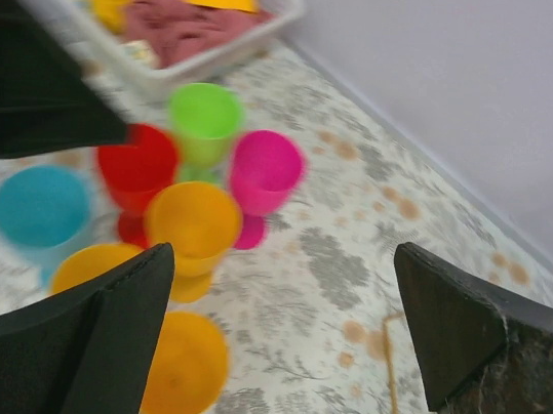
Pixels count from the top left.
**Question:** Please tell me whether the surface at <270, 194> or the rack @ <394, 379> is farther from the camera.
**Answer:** rack @ <394, 379>

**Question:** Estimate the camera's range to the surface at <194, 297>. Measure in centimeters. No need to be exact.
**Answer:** 51

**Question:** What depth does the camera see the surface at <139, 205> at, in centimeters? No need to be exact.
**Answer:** 40

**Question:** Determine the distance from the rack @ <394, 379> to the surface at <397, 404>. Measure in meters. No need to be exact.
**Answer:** 0.03

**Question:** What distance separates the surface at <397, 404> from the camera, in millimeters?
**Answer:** 510

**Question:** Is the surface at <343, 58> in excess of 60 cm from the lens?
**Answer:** Yes

